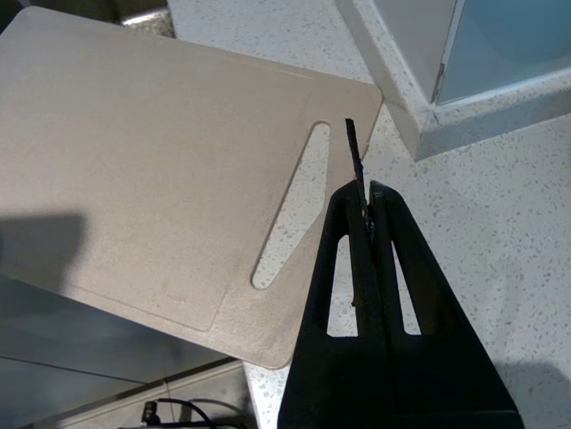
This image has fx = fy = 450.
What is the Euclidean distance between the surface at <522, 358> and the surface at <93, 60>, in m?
about 0.434 metres
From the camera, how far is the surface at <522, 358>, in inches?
about 11.6 inches
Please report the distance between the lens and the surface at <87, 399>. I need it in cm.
about 102.8 centimetres
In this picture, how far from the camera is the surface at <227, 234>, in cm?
about 34.4 centimetres
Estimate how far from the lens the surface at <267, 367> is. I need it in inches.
about 12.0 inches
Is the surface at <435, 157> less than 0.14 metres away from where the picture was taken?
no
